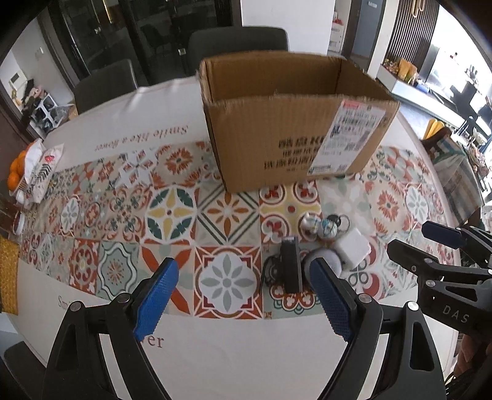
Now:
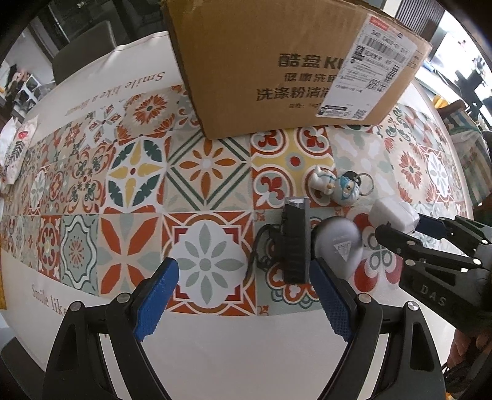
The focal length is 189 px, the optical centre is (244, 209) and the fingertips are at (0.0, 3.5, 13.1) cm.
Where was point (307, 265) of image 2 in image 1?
[298, 282]
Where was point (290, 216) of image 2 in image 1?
[285, 249]
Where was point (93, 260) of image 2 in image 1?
[133, 279]
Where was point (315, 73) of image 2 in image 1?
[304, 148]
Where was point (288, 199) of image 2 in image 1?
[284, 238]
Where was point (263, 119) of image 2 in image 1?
[269, 180]
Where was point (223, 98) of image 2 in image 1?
[241, 169]
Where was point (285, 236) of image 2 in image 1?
[283, 263]
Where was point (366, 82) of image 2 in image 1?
[344, 146]
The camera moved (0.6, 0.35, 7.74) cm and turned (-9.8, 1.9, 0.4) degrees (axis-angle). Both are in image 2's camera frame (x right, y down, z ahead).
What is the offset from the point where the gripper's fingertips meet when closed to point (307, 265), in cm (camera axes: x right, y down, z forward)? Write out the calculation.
Same point in image 1: (298, 282)
Lens distortion: too large to triangulate
Depth ≈ 13.7 cm
Right of the camera ≈ 4.9 cm
Down from the camera ≈ 4.4 cm
Offset = (right, down, depth) - fingertips = (4.9, 4.4, 13.7) - (0.0, 3.5, 13.1) = (4.9, 0.9, 0.6) cm
Between the fingers? maybe
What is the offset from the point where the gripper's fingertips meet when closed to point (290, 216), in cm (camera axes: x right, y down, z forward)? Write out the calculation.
Same point in image 1: (285, 249)
Lens distortion: too large to triangulate
Depth ≈ 14.7 cm
Right of the camera = (x - centre x) * depth / focal length = (290 - 244) * 14.7 / 189 = 3.6 cm
Down from the camera = (y - centre y) * depth / focal length = (216 - 209) * 14.7 / 189 = 0.5 cm
Offset = (right, down, depth) - fingertips = (3.6, 0.5, 14.7) - (0.0, 3.5, 13.1) = (3.6, -3.0, 1.6) cm
Between the fingers? no
